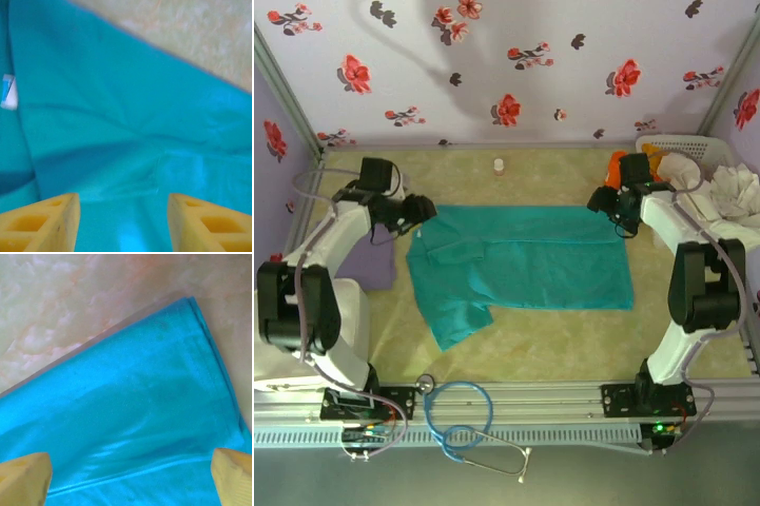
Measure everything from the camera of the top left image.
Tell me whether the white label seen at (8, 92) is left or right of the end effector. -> I'd say left.
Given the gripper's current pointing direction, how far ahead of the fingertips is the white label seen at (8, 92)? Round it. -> Close to 0.09 metres.
